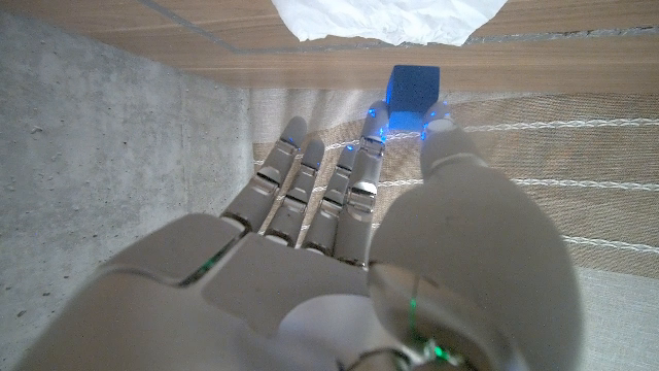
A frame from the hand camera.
> How far does the camera sit from the point at (160, 81)?
around 48.2 centimeters
> Tell me if the point at (108, 27) is beyond 10 centimeters from the camera.
yes
> Please tell me the depth of the point at (573, 99) as seen from the camera.
around 44.5 centimeters
